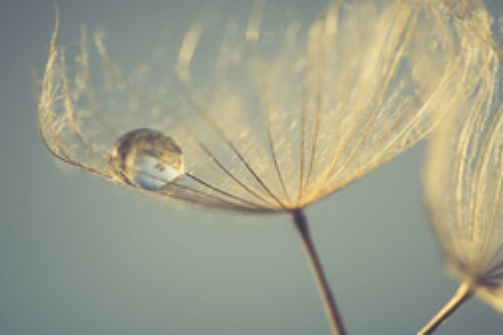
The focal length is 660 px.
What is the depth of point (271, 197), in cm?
3.0
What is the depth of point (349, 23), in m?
0.032
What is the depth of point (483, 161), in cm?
3.3
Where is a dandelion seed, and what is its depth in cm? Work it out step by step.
Pixel: (265, 103)
Opposite edges: (45, 139), (477, 67)
Apparent span = √((477 − 45)² + (139 − 67)²) = 438 px
Physical span ≈ 2.1 cm
Distance = focal length × physical span ÷ apparent span = 660 × 2.1 ÷ 438 = 3.2 cm
